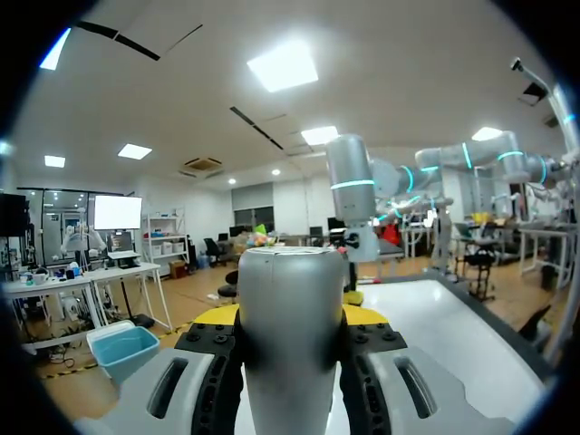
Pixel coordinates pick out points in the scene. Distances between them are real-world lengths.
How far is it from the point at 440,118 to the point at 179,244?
619.1 cm

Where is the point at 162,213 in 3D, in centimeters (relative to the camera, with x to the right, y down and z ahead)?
(-332.7, -27.9, 402.3)

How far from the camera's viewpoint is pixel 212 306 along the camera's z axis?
7.595 feet

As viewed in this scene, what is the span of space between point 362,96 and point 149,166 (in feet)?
14.24

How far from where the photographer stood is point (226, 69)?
138.9cm

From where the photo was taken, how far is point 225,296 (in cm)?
176.6

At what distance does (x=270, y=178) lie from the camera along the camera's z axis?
210.25 inches

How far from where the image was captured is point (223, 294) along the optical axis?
1767 mm

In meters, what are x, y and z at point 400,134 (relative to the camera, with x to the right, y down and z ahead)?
(2.026, -1.727, 2.992)

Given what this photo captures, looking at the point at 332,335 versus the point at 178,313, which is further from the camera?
the point at 178,313

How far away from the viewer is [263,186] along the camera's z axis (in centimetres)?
558.5

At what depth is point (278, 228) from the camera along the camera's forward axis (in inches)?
214.99

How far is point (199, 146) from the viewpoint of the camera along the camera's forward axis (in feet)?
9.95

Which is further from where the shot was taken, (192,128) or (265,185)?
(265,185)

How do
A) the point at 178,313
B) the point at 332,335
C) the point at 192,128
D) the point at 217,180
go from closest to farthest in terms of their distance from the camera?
the point at 332,335, the point at 178,313, the point at 192,128, the point at 217,180

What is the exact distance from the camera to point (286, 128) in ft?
9.44

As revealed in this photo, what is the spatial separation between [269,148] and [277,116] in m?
1.11

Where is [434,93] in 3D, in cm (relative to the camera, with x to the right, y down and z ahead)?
(188.7, -176.4, 159.8)

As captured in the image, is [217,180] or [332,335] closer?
[332,335]

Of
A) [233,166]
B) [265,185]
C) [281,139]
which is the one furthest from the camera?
[265,185]

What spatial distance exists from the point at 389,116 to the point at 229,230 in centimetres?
534.4

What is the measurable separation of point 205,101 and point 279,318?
2.62 meters

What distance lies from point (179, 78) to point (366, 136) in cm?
319.8
